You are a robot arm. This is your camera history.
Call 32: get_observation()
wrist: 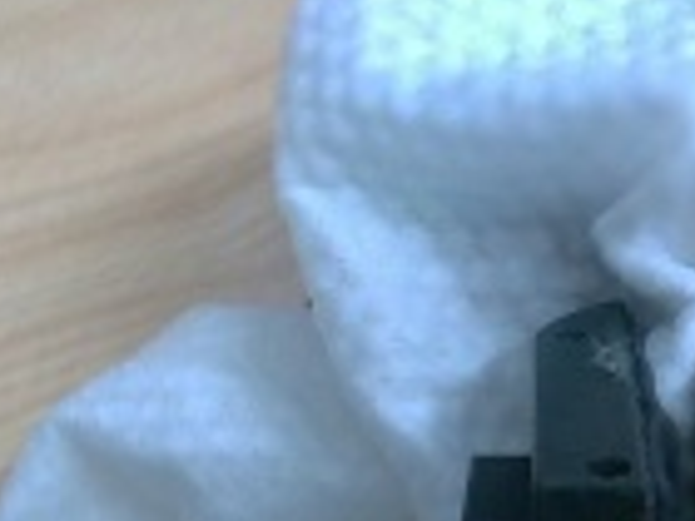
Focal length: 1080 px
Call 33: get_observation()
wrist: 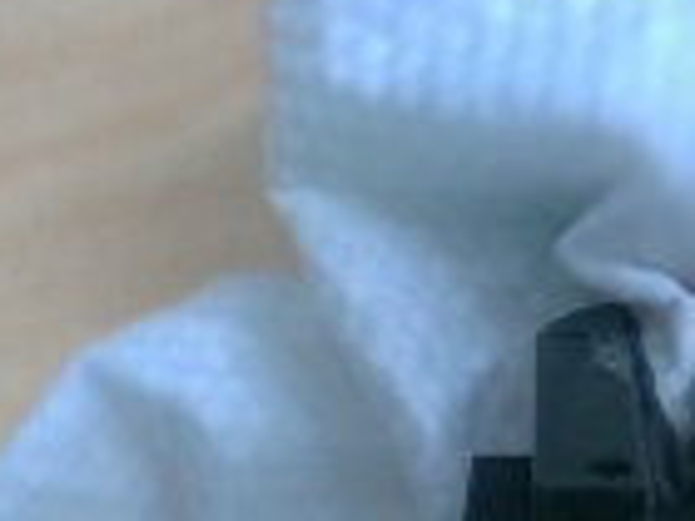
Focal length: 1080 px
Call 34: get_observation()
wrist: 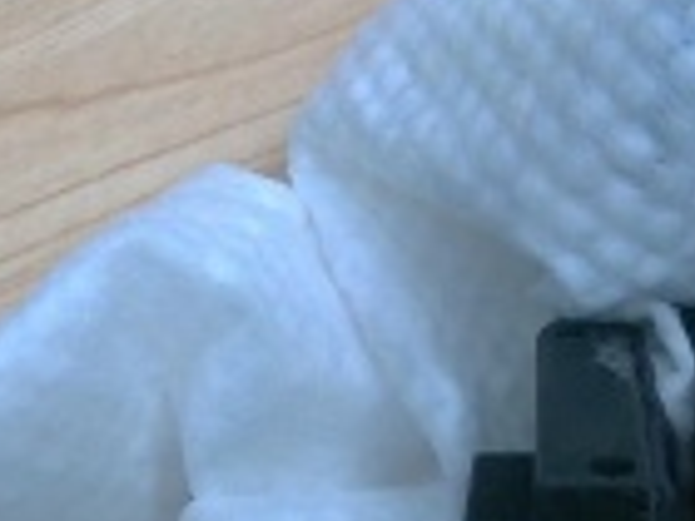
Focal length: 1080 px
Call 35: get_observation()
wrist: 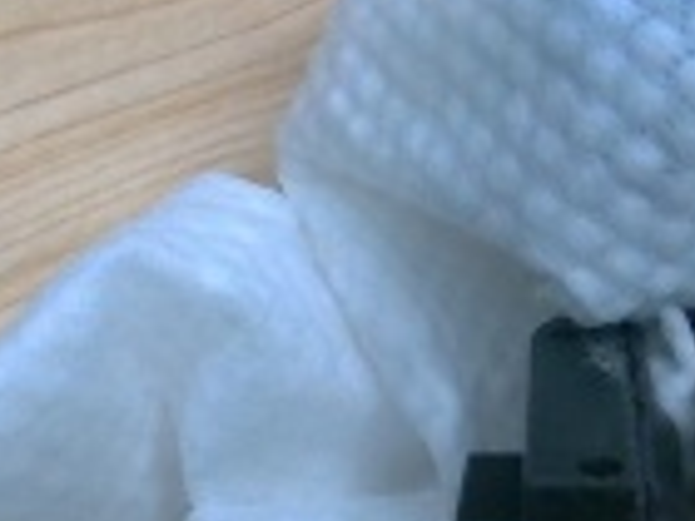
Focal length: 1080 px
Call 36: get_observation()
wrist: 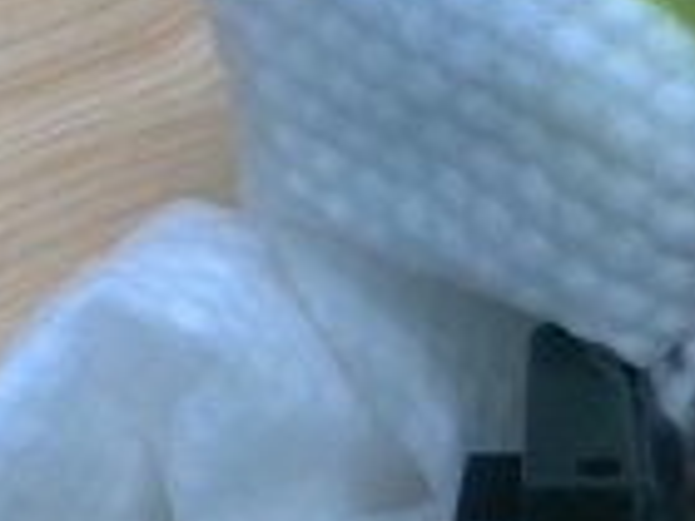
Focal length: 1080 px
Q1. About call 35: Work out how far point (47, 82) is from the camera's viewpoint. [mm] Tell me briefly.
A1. Somewhere near 141 mm.

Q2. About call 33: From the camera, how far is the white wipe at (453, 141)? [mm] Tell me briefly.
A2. Roughly 99 mm from the viewpoint.

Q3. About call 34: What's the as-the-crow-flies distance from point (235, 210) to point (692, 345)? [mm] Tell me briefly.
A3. Approximately 49 mm.

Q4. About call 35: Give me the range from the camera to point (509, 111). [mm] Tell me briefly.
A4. Roughly 94 mm.

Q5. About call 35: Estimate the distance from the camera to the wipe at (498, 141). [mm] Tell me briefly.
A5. It's 91 mm away.

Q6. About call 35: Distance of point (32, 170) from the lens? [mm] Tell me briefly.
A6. 134 mm from the camera.

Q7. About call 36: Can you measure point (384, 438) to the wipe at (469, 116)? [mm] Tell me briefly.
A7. Best guess: 29 mm.

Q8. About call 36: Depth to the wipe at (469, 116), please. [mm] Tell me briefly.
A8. The depth is 90 mm.

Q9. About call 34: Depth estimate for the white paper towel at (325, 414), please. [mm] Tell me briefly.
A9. Its depth is about 104 mm.

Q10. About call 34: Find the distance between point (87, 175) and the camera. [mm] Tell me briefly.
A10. Close to 134 mm.

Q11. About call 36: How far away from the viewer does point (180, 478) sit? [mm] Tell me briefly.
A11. Point (180, 478) sits about 96 mm away.

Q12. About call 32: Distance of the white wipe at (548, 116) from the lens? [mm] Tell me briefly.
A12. It's about 101 mm away.

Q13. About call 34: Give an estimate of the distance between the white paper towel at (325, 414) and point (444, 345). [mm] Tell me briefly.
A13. The distance is about 13 mm.

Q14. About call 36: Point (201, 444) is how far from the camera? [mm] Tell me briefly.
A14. The camera is 96 mm from point (201, 444).

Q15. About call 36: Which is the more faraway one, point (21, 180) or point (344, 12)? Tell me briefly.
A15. Point (21, 180) is the more distant one.

